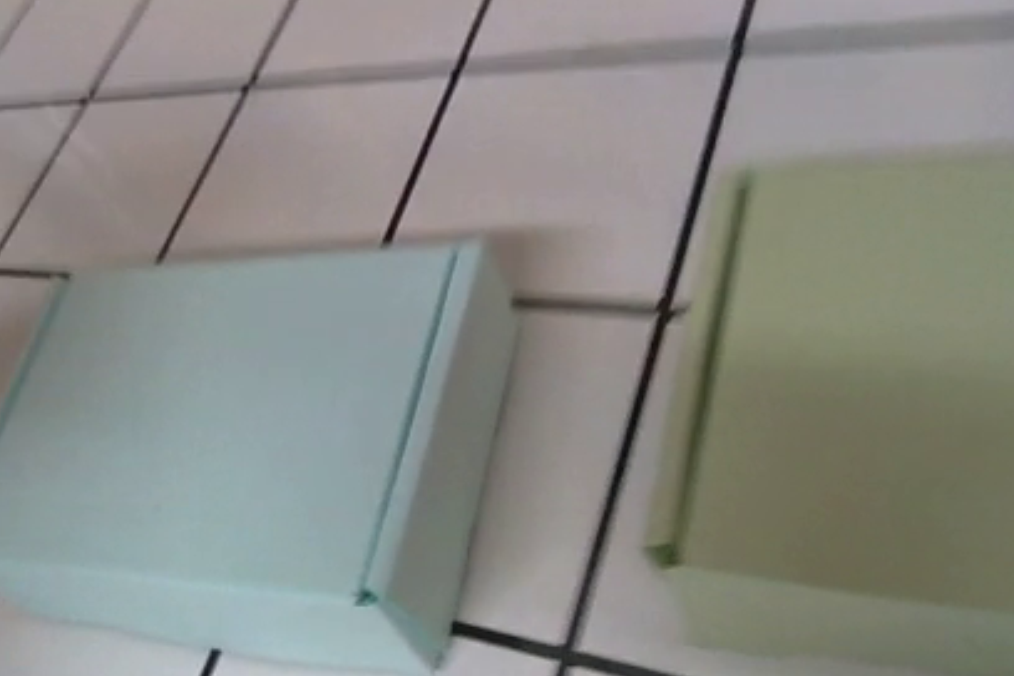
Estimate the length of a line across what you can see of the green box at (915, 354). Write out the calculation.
Real size ≈ 10.9 cm
Opposite edges: (915, 157), (915, 662)
Size in pixels = 662 - 157 = 505 px
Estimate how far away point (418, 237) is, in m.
0.33
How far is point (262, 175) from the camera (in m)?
0.38
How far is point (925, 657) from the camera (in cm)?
19.5
